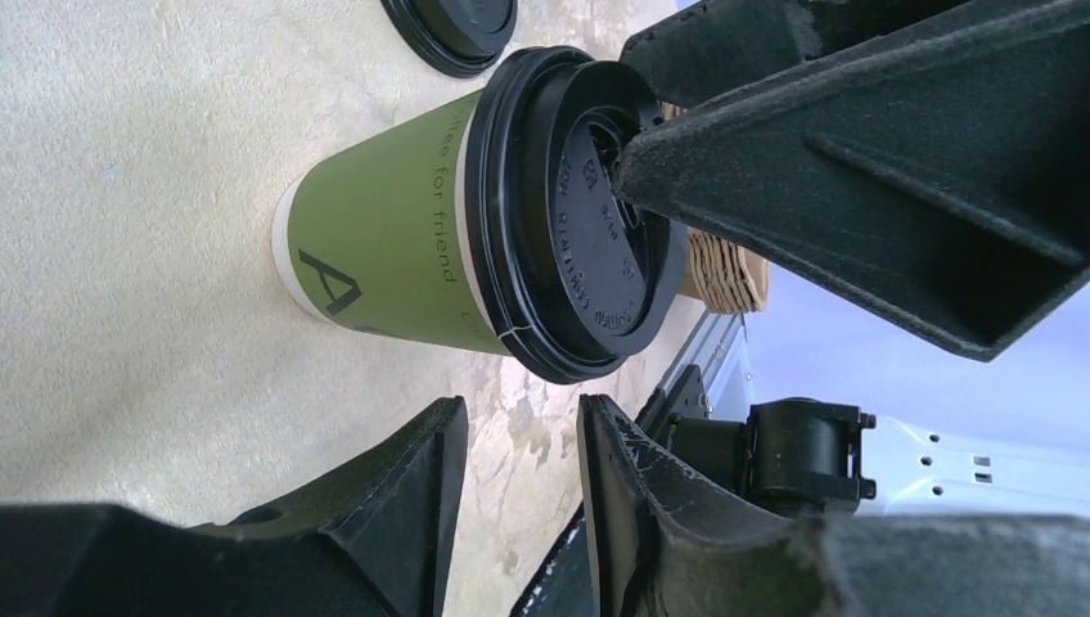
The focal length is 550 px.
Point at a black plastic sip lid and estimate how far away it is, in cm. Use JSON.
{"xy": [580, 256], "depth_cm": 13.2}
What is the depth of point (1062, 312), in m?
0.541
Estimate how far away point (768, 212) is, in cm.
10.8
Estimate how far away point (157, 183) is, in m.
0.160
